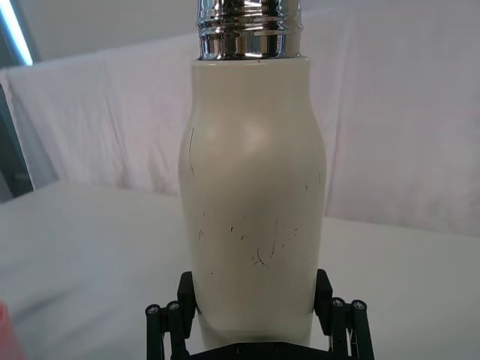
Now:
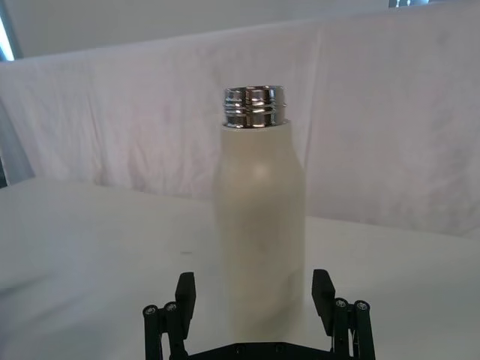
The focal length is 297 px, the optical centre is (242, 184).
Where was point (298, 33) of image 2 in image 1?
[323, 25]
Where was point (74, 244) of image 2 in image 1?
[98, 253]
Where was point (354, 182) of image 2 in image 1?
[385, 183]
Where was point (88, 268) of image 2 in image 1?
[112, 281]
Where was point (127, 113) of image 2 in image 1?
[145, 115]
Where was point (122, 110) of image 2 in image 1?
[140, 112]
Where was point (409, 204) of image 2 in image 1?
[447, 206]
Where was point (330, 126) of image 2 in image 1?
[359, 124]
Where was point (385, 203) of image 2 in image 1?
[420, 205]
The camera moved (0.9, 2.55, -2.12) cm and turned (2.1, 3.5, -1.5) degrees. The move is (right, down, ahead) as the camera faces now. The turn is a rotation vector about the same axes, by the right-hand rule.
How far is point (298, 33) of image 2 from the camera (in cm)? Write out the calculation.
In image 1: (323, 25)
Lens distortion: small
Without the rotation = (323, 25) rotated by (-2.1, -3.5, 1.5) degrees = (306, 43)
Parallax in y = 43 - 33 = 10 px
Pixels from centre = 43 - 184 = -141 px
Depth = (focal length · move down - pixels from centre · move ahead) / parallax = (297 · 2.55 - (-141) · (-2.12)) / 10 = (757.35 - 298.92) / 10 = 458.43 / 10 = 45.8 cm
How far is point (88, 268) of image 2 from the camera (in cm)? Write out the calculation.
In image 1: (112, 281)
Lens distortion: small
Without the rotation = (112, 281) rotated by (-2.1, -3.5, 1.5) degrees = (85, 292)
Parallax in y = 292 - 268 = 24 px
Pixels from centre = 292 - 184 = 108 px
Depth = (focal length · move down - pixels from centre · move ahead) / parallax = (297 · 2.55 - 108 · (-2.12)) / 24 = (757.35 - (-228.96)) / 24 = 986.31 / 24 = 41.1 cm
